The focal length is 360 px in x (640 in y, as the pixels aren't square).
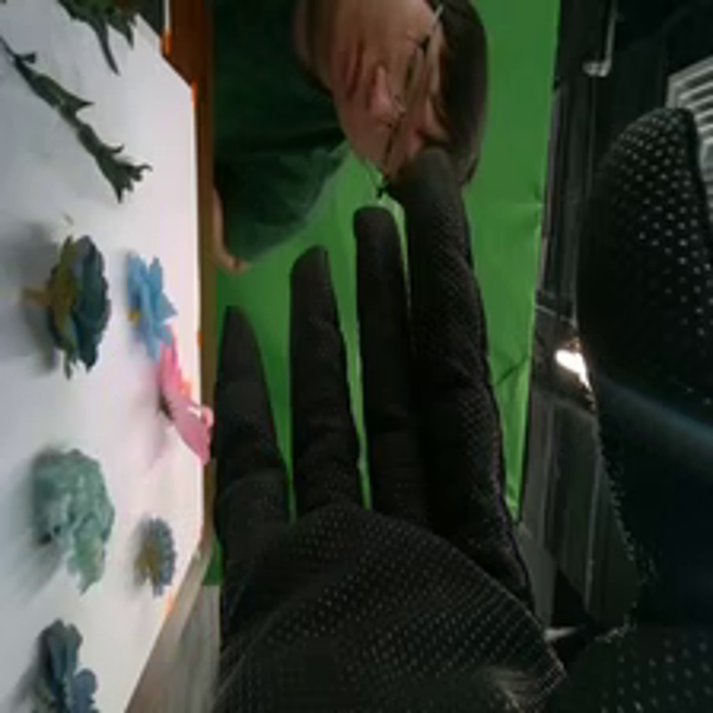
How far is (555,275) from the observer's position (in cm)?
259.7

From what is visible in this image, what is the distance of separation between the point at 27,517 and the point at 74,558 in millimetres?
25

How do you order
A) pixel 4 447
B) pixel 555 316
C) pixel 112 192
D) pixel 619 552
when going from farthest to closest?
pixel 555 316
pixel 619 552
pixel 112 192
pixel 4 447

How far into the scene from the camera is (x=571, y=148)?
247.4 centimetres

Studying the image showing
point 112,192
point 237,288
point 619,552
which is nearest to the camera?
point 112,192

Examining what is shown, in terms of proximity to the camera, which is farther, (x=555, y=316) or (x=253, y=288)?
(x=555, y=316)

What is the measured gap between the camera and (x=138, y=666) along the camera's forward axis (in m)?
0.288

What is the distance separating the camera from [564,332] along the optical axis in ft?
8.055

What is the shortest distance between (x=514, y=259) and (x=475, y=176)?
0.796 feet

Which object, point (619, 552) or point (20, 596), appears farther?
point (619, 552)

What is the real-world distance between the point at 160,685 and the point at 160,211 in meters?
0.241

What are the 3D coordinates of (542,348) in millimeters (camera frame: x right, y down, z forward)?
(1324, -23, 2594)

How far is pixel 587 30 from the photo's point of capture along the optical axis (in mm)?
2282

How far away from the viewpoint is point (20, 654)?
180 mm

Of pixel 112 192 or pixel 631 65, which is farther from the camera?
pixel 631 65

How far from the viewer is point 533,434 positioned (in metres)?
2.628

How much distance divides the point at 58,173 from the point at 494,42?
5.054 feet

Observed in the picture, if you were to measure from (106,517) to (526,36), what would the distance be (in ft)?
5.420

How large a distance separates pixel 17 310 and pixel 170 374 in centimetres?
14.1

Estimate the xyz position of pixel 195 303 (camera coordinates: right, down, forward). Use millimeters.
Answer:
(-182, -31, 397)

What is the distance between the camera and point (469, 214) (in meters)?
1.423

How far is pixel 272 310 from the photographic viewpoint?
1391mm

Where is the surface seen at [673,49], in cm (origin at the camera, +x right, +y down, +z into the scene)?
(162.7, -89.1, 185.6)
